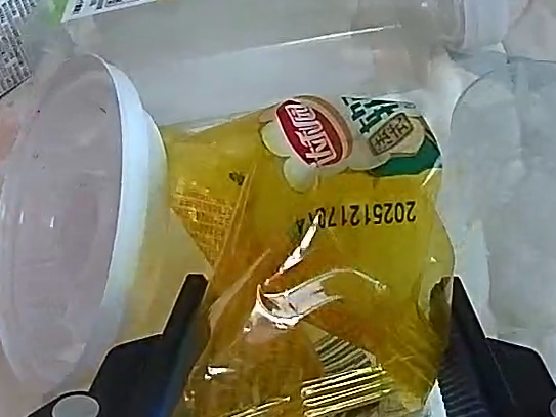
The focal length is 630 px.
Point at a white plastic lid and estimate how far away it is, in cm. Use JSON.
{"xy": [486, 17], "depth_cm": 20.5}
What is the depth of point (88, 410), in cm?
7.5
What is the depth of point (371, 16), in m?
0.201
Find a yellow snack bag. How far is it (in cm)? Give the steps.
Pixel: (305, 203)
Endpoints: (208, 291), (442, 290)
Span in pixels = sqrt((442 - 208)^2 + (291 - 290)^2) = 234 px
Real span: about 4.1 cm
Distance = focal length * real span / span in pixels = 630 * 4.1 / 234 = 11.0 cm
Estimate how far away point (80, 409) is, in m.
0.075
